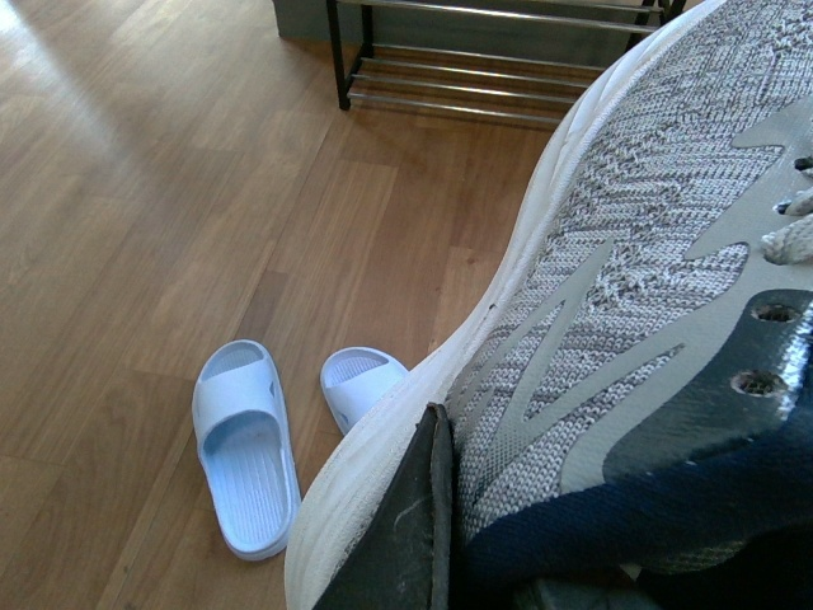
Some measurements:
Pushed sideways the short way to the frame's border, which border does the pale blue moulded slide sandal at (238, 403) hit, left or right?
Answer:
Left
With zero at the image's left edge, would a horizontal ruler reading at the pale blue moulded slide sandal exceed one at the grey knit sneaker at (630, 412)?
Answer:
No
Sliding the grey knit sneaker straight sideways out of the frame, which way is the shorter trip, right or left?
Answer:
Right
